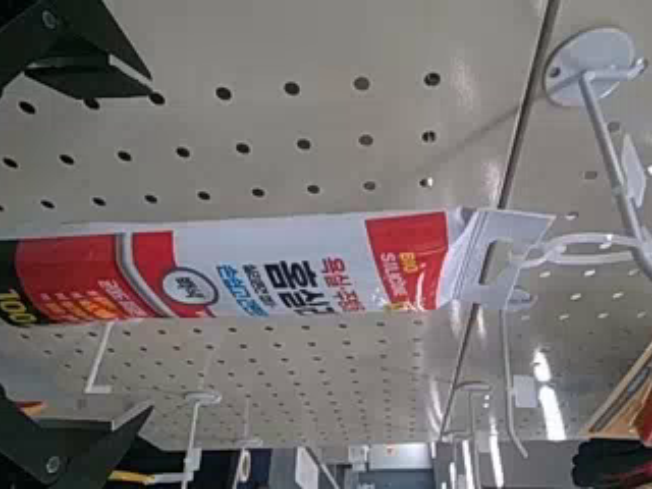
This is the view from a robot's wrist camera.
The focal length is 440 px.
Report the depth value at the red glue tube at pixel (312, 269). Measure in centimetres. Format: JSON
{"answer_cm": 11.7}
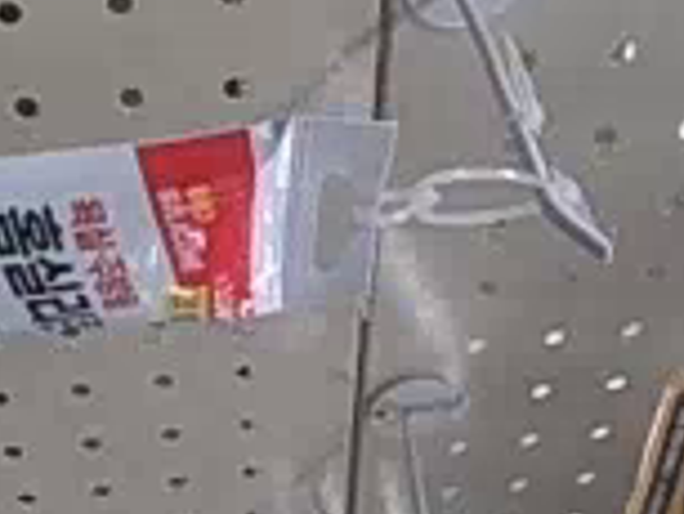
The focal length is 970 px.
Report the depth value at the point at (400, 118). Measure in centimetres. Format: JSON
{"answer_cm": 28.5}
